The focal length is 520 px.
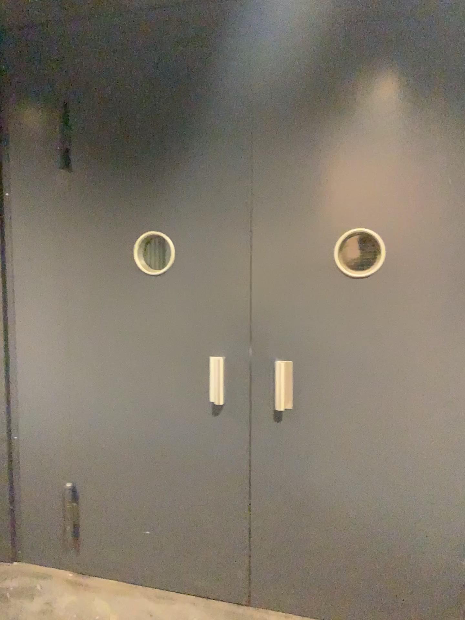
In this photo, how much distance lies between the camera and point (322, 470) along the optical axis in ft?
7.04

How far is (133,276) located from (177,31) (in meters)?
1.05

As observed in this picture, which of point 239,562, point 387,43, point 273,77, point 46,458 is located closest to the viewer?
point 387,43

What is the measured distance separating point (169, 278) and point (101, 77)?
943 millimetres

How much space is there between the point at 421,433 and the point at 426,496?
25cm

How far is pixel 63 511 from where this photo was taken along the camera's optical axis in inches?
99.6

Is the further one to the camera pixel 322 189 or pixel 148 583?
pixel 148 583

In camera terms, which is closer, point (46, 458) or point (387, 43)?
point (387, 43)

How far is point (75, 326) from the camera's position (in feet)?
7.95

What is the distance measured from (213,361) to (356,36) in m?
1.41

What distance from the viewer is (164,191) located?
7.36 feet

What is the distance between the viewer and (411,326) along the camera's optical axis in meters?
2.00

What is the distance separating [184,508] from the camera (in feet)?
7.66

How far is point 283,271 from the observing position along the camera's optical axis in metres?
2.13

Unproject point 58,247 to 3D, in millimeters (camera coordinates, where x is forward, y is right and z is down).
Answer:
(2420, -822, -287)

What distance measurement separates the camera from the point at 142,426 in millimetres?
2363

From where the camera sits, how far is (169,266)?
226 cm

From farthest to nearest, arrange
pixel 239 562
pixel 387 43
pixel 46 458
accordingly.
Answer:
pixel 46 458 → pixel 239 562 → pixel 387 43

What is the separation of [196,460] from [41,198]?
1.41 metres

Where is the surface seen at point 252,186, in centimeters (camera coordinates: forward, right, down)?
(213, 8, -50)

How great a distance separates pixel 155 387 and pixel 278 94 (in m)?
1.36

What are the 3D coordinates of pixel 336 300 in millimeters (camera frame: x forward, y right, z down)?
(2078, 415, -32)

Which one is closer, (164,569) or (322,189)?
(322,189)
